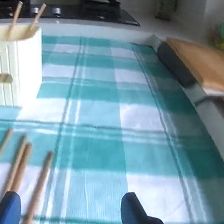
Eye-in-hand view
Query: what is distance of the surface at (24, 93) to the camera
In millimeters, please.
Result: 382 millimeters
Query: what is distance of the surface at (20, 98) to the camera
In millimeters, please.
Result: 383 millimeters
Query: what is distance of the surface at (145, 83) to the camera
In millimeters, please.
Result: 542 millimeters
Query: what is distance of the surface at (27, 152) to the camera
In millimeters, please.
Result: 297 millimeters
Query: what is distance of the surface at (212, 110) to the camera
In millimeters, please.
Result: 380 millimeters
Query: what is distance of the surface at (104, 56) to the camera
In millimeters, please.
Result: 661 millimeters
